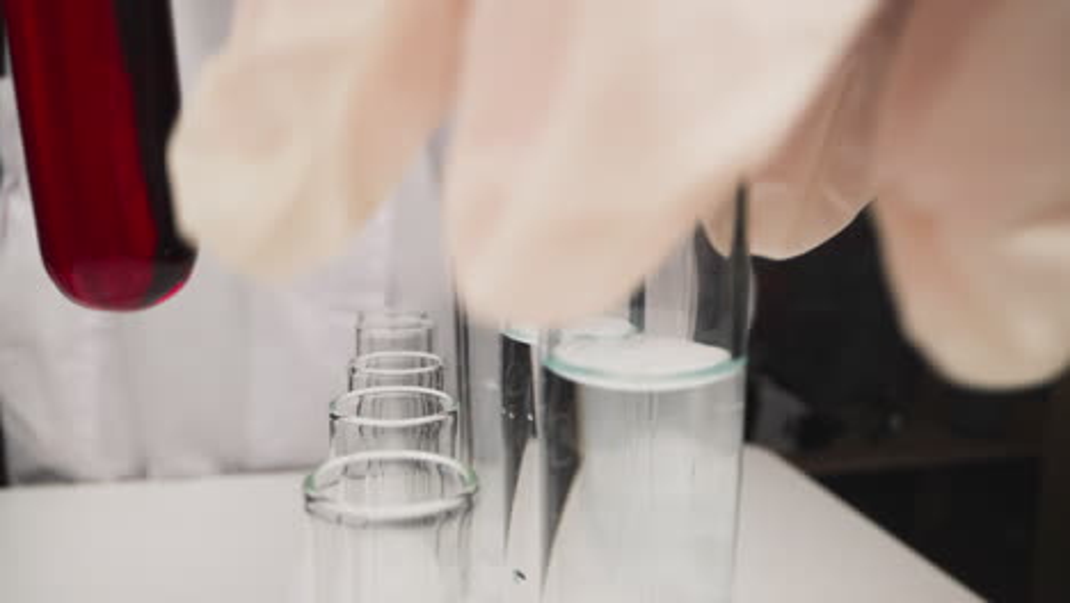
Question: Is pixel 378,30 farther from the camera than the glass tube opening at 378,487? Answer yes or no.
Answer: No

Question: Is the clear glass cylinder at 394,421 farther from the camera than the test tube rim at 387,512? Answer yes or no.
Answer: Yes

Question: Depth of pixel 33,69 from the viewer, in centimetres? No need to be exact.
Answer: It's 12 cm away.

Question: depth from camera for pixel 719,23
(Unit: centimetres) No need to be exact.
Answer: The depth is 8 cm.

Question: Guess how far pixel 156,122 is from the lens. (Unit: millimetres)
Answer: Estimated at 121 mm.

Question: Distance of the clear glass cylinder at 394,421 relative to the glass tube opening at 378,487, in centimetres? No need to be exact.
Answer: roughly 2 cm

